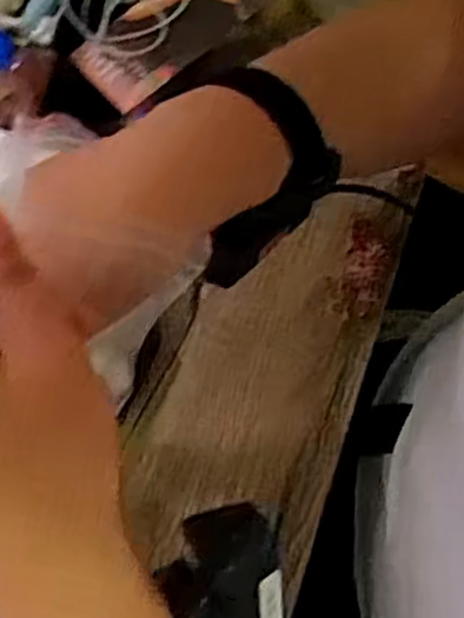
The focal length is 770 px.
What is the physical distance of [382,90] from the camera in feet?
1.272

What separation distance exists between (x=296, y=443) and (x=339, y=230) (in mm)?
143

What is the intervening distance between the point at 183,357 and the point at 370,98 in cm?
19.9

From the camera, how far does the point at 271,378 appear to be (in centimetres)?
48.3

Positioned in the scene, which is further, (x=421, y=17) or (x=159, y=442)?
(x=159, y=442)

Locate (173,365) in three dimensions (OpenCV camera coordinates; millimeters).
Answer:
(-37, 35, 490)

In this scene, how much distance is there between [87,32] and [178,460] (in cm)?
29.4

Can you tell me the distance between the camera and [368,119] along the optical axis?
15.82 inches

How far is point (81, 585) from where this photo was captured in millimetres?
250

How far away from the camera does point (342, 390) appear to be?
482 mm

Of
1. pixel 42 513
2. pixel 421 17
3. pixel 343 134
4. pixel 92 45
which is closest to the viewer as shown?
pixel 42 513

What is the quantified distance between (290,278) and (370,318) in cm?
5.7

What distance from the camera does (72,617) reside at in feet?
0.825

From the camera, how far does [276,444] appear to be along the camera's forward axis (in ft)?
1.539

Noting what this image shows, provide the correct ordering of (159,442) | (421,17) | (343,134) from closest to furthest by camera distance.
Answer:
(421,17) → (343,134) → (159,442)

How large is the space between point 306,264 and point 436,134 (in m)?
0.126

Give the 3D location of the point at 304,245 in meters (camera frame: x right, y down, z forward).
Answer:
(0.048, -0.042, 0.509)

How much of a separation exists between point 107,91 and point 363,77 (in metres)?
0.208

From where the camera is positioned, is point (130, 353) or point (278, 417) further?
point (278, 417)

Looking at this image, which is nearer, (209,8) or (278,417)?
(278,417)

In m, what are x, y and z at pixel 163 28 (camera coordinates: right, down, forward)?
(-0.048, -0.195, 0.520)

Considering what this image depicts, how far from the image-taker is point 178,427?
474mm

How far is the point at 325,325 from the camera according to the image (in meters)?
0.494
